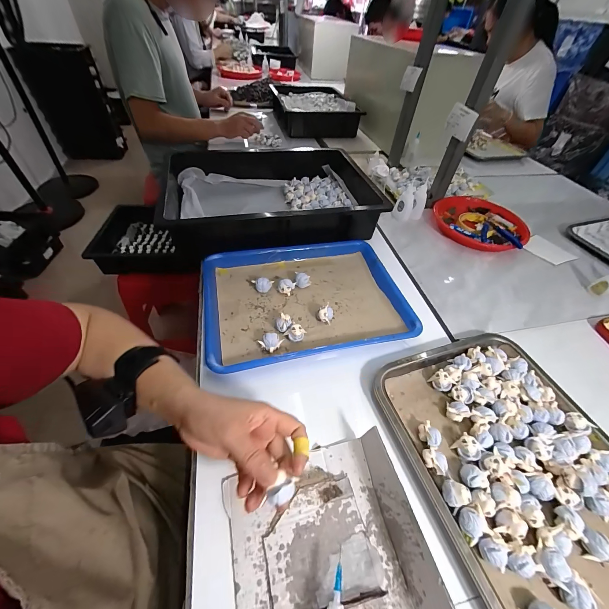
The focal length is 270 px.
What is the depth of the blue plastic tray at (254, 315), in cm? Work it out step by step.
Edges: (204, 361), (420, 320)
True size ≈ 39.0 cm
Size in pixels = √((420 - 204)² + (361 - 320)²) = 220 px
Distance from the camera = focal length · true size / size in pixels = 270 · 39.0 / 220 = 47.9 cm
